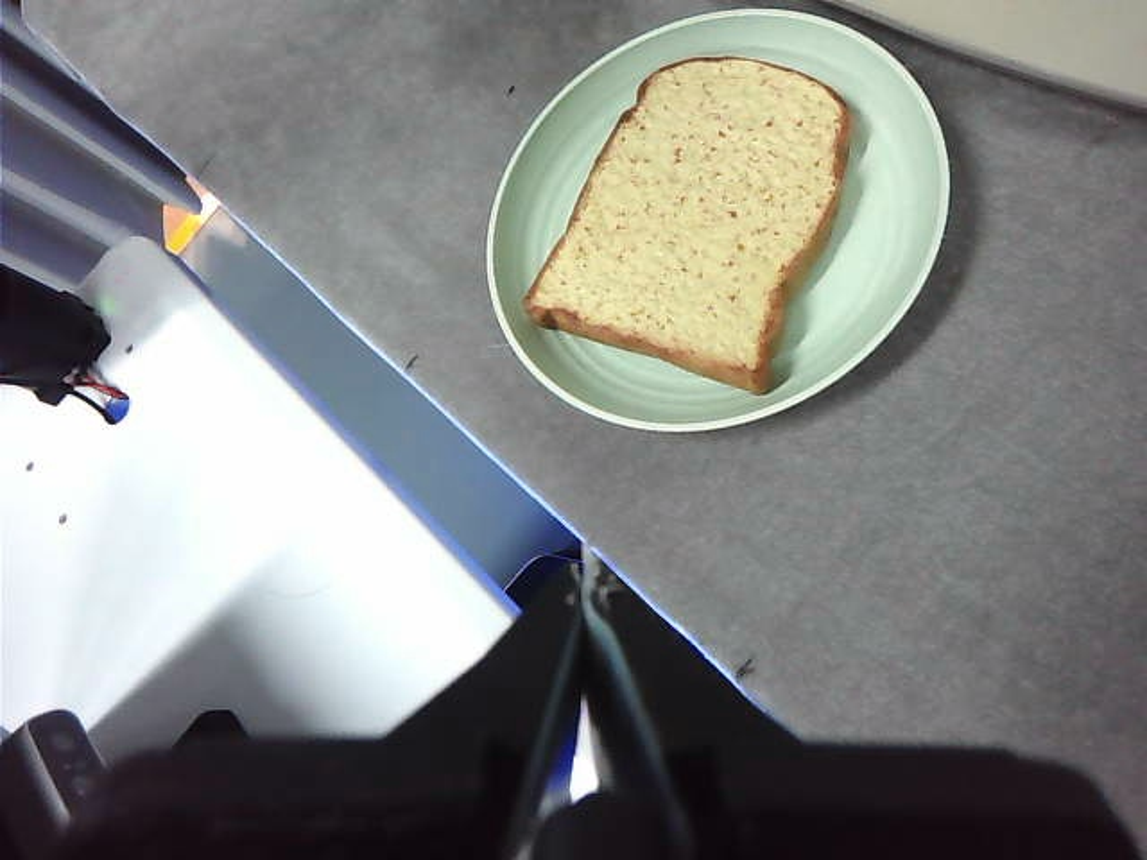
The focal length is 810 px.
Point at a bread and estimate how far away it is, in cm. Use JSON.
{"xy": [707, 205], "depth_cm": 35.3}
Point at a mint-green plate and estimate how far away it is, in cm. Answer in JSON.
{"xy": [870, 273], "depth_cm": 33.6}
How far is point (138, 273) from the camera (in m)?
0.498
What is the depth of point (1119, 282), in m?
0.302
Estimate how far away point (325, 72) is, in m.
0.497
